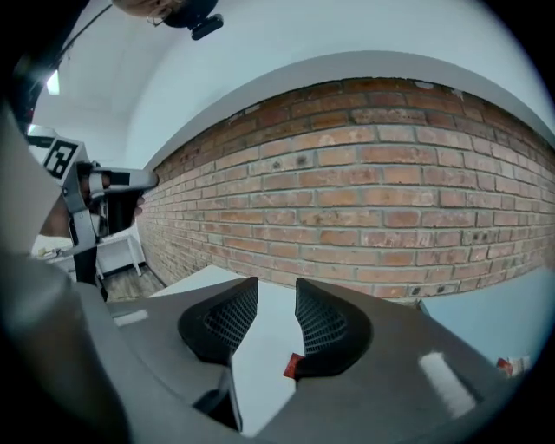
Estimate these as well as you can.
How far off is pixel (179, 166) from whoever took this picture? approximately 26.0 inches
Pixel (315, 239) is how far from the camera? approximately 15.3 inches
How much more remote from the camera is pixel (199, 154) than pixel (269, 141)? approximately 6.4 inches
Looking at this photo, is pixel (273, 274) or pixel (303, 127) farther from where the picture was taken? pixel (273, 274)
